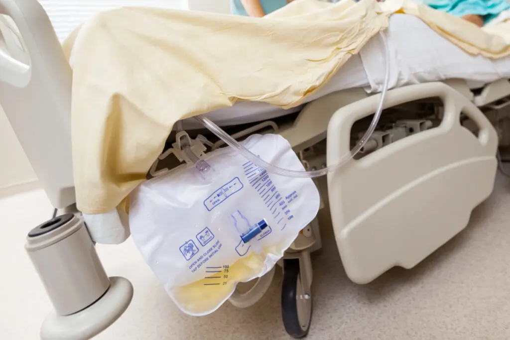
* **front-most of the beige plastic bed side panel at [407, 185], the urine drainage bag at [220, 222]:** The urine drainage bag
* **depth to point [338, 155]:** 638 millimeters
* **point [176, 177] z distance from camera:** 534 millimeters
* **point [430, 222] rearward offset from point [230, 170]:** 226 millimeters
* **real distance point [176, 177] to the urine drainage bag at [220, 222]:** 80 millimeters
